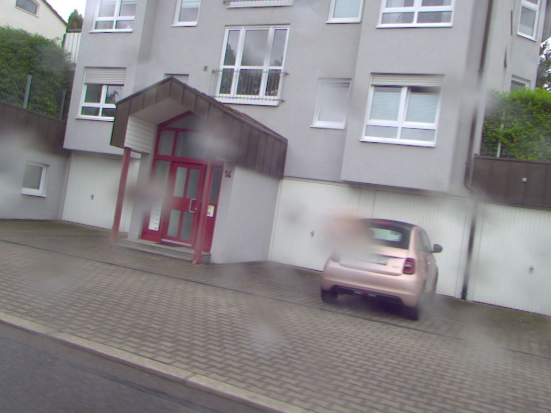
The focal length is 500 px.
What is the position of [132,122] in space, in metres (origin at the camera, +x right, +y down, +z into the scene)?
(-3.45, -1.95, 12.26)

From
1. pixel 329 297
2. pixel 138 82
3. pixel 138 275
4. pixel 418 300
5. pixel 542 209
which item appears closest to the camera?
pixel 418 300

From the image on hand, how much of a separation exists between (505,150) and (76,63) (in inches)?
587

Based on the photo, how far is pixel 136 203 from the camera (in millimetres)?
13011

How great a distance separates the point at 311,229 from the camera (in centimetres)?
1339

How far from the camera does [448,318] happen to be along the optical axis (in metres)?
8.71

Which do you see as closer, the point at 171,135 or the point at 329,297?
the point at 329,297

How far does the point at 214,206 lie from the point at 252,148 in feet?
5.39

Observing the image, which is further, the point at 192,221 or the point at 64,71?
the point at 64,71

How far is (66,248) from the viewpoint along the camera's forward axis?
37.5 feet

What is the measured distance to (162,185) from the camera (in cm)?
1337

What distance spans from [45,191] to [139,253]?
6.86m

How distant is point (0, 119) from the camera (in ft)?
48.4

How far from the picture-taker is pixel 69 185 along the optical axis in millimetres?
17459

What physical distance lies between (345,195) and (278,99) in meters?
3.40

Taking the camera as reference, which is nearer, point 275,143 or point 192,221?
point 192,221

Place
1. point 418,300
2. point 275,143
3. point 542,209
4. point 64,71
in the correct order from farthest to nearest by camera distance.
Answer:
1. point 64,71
2. point 275,143
3. point 542,209
4. point 418,300

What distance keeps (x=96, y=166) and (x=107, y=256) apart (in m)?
6.87

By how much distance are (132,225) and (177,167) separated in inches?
167

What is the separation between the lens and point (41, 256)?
9706mm

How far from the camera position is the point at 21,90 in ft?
53.2

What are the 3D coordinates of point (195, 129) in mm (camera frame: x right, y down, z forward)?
(-2168, -2011, 13649)

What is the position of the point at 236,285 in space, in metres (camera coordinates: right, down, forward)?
(-0.70, 1.40, 9.07)
